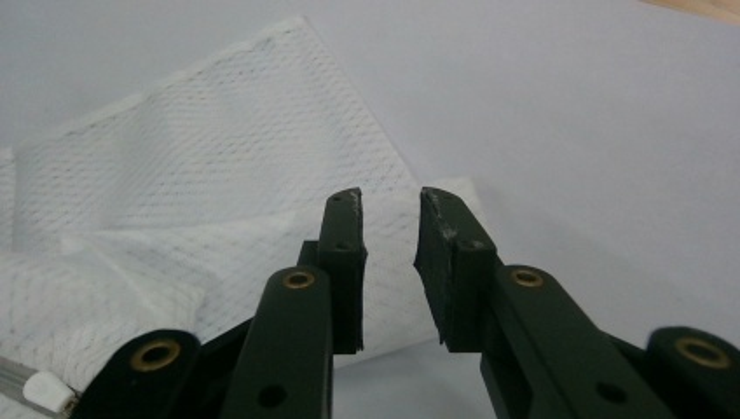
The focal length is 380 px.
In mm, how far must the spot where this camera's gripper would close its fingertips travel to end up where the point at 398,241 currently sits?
54

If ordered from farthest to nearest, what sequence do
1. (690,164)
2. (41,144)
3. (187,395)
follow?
(41,144)
(690,164)
(187,395)

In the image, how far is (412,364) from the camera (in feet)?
0.468

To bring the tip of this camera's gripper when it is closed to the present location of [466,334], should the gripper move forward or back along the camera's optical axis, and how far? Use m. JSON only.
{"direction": "back", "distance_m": 0.033}

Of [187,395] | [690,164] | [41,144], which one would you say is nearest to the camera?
[187,395]

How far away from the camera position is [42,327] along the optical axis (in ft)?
0.540

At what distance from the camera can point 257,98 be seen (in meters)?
0.226

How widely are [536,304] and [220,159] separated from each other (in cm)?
18.5

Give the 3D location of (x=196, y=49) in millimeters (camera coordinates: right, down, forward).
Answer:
(-119, -110, 260)

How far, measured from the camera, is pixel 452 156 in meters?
0.184

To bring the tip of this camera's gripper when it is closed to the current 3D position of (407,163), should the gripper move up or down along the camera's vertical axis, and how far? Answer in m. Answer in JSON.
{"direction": "up", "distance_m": 0.029}

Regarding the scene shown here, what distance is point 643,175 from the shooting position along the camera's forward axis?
162 mm

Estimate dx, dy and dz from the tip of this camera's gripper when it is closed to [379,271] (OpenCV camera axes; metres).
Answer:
(-0.005, 0.020, 0.048)

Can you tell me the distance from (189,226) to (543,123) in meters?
0.181

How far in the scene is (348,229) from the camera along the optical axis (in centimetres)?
8.4

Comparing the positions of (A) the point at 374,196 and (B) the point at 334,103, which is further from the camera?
(B) the point at 334,103

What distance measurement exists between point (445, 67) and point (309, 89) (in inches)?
3.11

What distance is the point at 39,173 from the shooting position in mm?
230

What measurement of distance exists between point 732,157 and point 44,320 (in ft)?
0.994

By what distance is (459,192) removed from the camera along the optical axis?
0.174 meters

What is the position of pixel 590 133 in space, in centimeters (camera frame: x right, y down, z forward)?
(10.3, -3.5, 17.6)

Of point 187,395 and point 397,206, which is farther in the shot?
point 397,206

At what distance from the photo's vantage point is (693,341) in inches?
2.39

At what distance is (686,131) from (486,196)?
0.307 ft

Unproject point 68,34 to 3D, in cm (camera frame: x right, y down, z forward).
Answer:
(-24.2, -14.1, 30.3)

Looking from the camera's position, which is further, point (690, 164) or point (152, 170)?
point (152, 170)

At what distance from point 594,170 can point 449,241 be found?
12.4 cm
